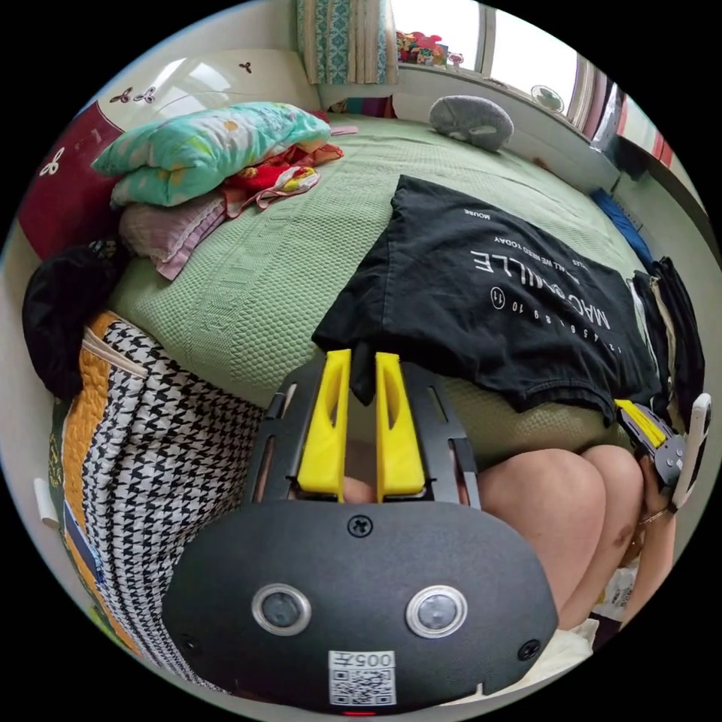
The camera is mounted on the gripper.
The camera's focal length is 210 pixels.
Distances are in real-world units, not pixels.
The distance of the point at 354,417 from the point at 483,391 is about 14.2 centimeters.
The direct distance between the point at 394,262 and the point at 197,320 works out to 24.9 centimeters.
The point at 354,417 is at a depth of 22.3 centimeters.
Between the point at 394,262 and the point at 493,226, the one lying at greater depth is the point at 493,226.
The point at 320,544 and the point at 493,226 are 41.8 centimeters apart.
In the comparison between the point at 320,544 and the point at 197,320, the closer to the camera is the point at 320,544.
